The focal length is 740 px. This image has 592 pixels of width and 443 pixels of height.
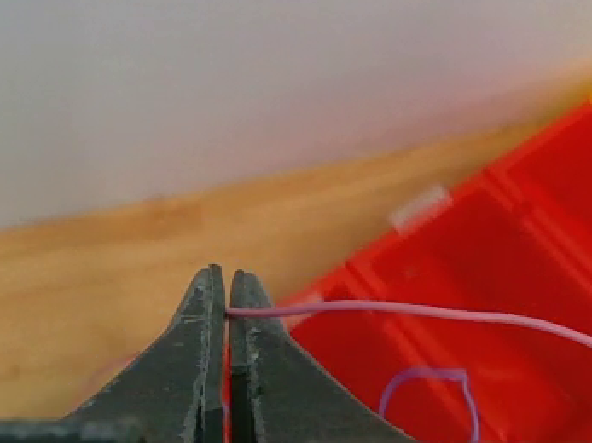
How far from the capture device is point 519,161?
47.9cm

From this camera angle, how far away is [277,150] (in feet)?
1.64

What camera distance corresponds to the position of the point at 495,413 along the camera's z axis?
46.2cm

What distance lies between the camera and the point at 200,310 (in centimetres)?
11.6

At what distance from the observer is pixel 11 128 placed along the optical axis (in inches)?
14.81

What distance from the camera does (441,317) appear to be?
49.1cm

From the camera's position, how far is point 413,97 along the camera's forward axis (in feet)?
1.68

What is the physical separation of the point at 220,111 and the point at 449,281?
0.20m

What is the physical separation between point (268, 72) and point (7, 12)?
15.7 cm

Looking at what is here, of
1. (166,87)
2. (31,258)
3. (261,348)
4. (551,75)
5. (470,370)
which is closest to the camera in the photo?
(261,348)

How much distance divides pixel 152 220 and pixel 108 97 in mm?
114

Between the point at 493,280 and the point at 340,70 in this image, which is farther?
the point at 493,280

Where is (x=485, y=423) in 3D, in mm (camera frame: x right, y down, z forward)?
(111, 119, 449)

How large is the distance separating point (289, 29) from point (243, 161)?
4.63 inches

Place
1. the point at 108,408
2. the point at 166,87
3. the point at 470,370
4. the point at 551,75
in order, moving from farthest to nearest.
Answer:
the point at 551,75 > the point at 470,370 > the point at 166,87 > the point at 108,408

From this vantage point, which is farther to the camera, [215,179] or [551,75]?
[551,75]

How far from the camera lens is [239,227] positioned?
49.6 cm

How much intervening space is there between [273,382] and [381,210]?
448 millimetres

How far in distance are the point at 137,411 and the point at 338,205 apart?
0.45 meters

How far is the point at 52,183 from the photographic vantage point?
0.43 meters

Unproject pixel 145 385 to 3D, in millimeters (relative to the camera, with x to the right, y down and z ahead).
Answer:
(-18, 20, 87)

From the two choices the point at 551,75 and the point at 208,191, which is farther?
the point at 551,75

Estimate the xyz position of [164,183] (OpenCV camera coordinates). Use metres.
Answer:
(-0.087, -0.025, 0.480)
